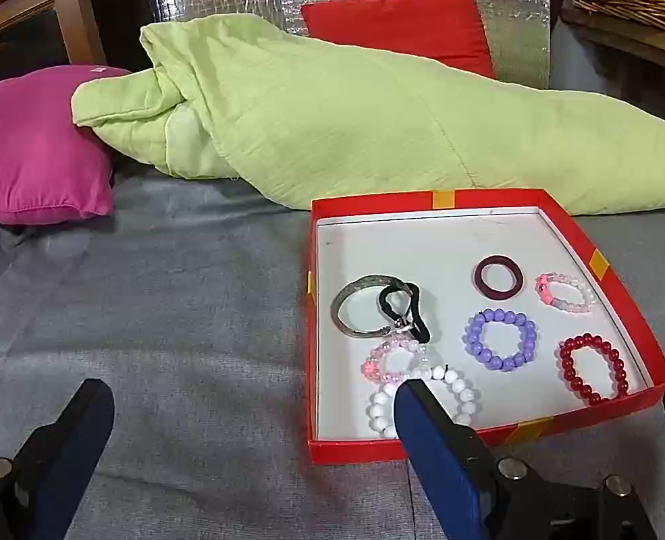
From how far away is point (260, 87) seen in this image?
1.334 feet

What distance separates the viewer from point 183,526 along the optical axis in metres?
0.193

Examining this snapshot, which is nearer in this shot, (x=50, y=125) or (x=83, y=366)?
(x=83, y=366)

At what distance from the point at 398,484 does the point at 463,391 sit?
74 mm

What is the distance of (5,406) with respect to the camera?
0.254 meters

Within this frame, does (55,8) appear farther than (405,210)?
Yes

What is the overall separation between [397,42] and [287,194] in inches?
23.06

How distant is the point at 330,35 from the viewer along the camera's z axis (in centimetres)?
82.7

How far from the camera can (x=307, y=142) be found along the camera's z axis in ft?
1.363

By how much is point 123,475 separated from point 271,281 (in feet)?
0.689

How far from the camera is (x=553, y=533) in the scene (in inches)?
2.47

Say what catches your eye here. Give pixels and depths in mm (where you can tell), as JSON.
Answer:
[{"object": "red box lid", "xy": [609, 270]}, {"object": "white bead bracelet", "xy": [465, 395]}, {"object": "grey sheet", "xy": [143, 322], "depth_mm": 334}]

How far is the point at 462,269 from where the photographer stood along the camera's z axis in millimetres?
358

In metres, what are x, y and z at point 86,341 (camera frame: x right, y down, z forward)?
(-0.213, 0.064, 0.314)

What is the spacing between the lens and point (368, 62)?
1.403ft

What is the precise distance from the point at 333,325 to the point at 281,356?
4.7 centimetres

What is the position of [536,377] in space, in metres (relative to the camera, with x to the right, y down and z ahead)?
(0.147, 0.073, 0.262)
